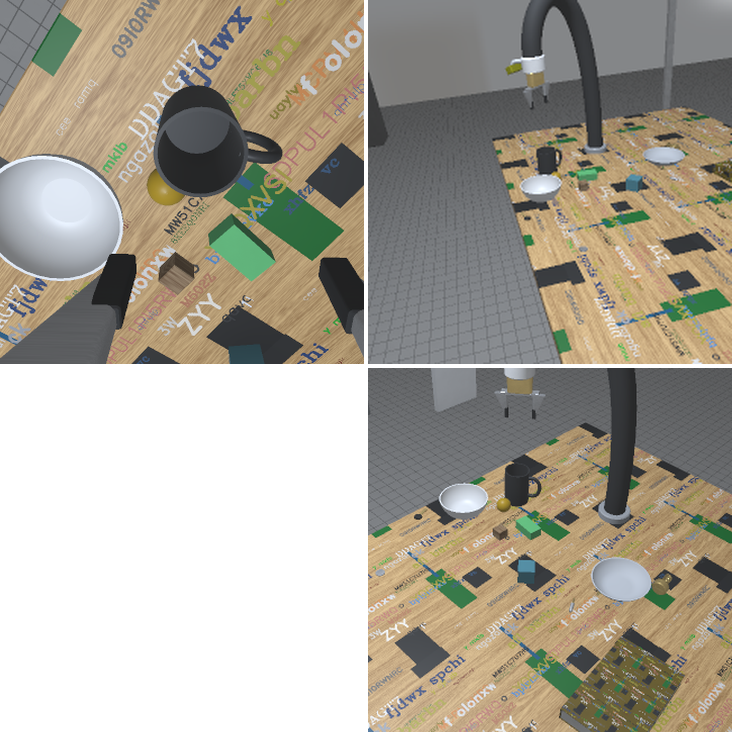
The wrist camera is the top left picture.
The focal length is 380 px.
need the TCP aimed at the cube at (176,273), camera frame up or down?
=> Down.
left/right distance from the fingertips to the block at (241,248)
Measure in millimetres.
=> 33mm to the right.
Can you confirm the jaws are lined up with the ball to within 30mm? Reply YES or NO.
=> NO.
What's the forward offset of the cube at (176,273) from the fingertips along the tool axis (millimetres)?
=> Approx. 226mm.
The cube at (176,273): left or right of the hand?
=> Left.
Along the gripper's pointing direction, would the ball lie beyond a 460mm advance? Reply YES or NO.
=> NO.
